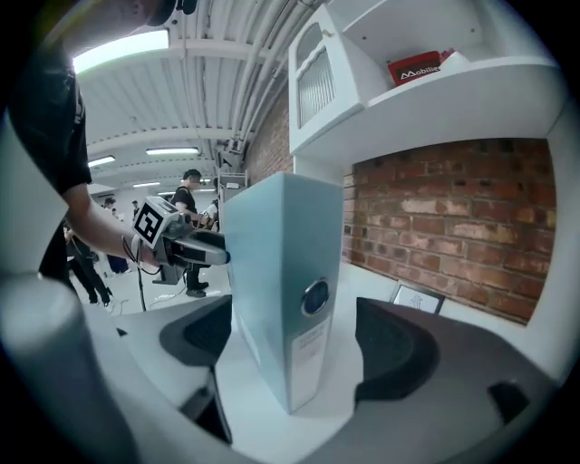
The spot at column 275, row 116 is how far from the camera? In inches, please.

about 54.4 inches

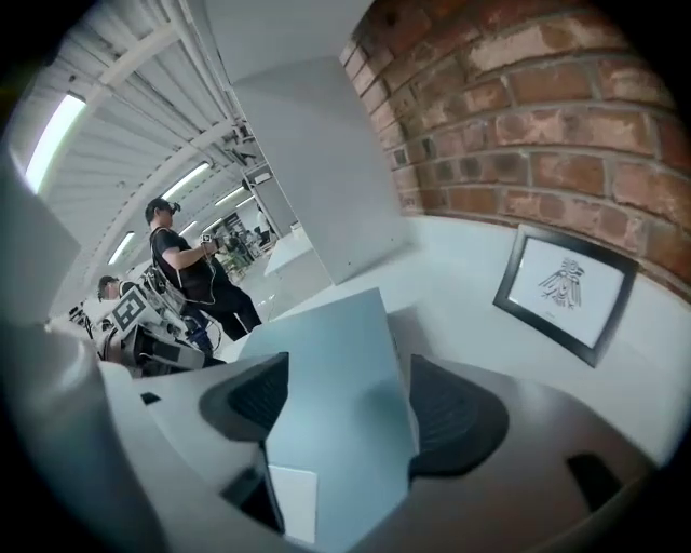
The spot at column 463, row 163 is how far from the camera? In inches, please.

about 9.2 inches

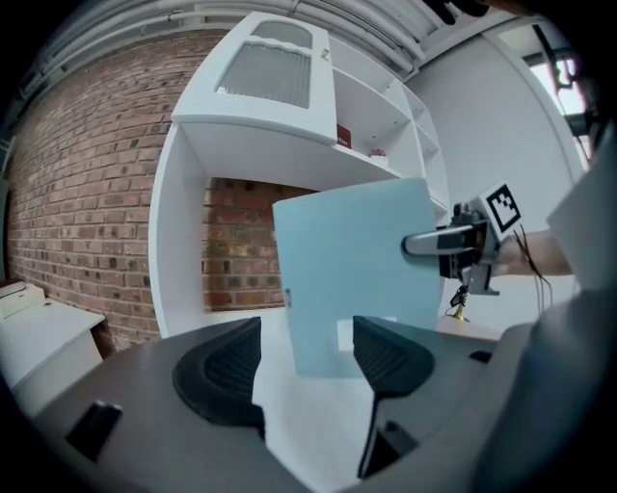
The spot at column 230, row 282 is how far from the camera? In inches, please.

about 18.9 inches

